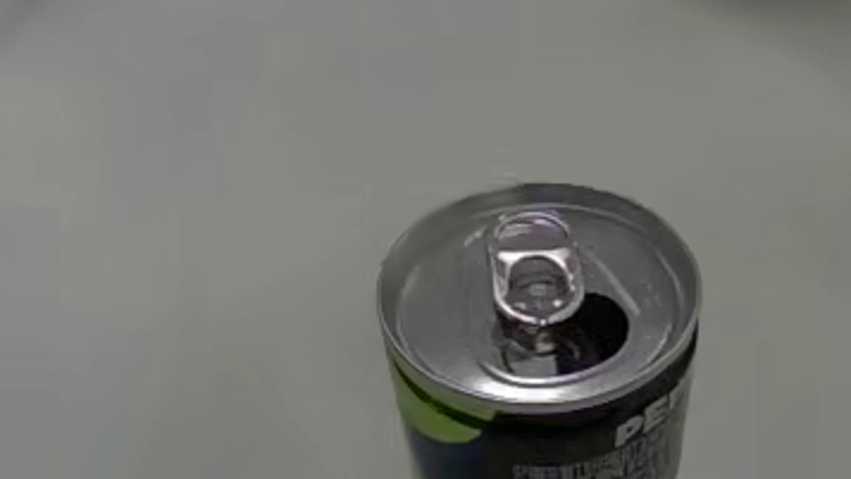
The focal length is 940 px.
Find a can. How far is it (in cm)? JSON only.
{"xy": [539, 380], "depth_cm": 13.8}
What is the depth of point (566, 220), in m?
0.158
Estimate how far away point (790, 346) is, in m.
0.270
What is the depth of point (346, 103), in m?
0.374
